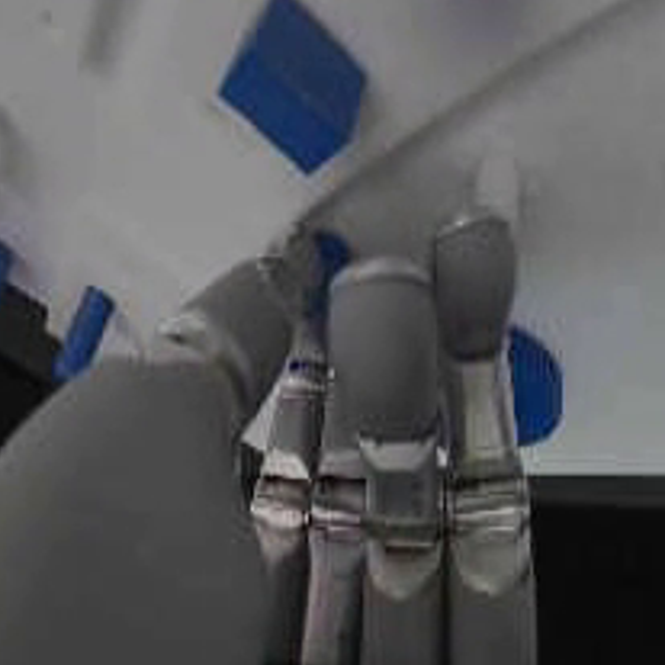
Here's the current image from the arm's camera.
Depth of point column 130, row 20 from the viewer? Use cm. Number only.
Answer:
8.1
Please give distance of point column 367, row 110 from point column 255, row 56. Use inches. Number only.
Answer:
1.1
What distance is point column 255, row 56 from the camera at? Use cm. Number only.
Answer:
6.1
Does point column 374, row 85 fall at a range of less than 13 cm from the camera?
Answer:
Yep.
